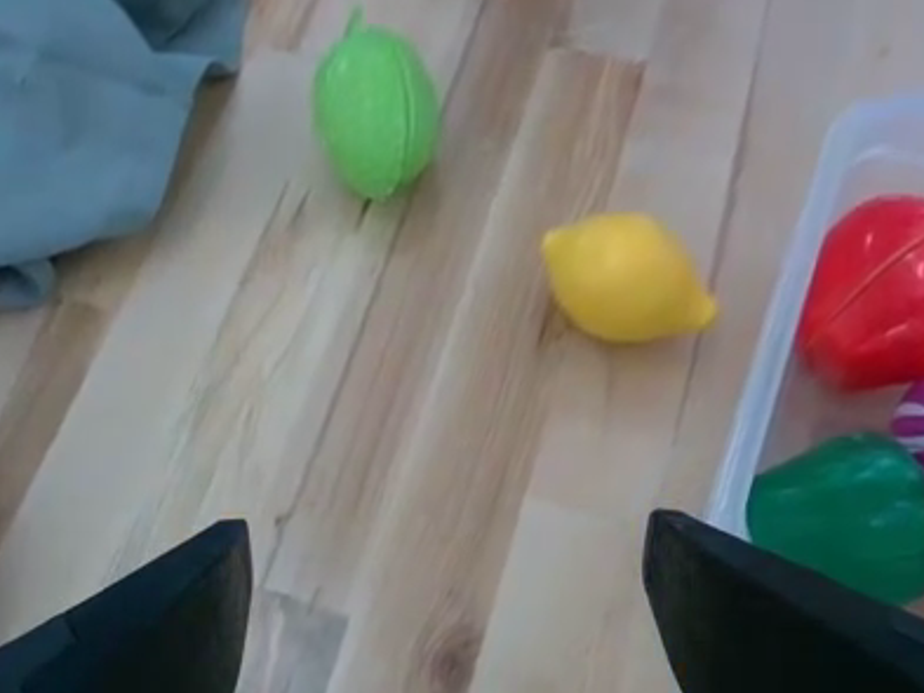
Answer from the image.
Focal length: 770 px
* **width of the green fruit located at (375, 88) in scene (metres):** 0.055
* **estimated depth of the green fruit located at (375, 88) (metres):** 0.282
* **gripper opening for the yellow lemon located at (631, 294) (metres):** 0.044
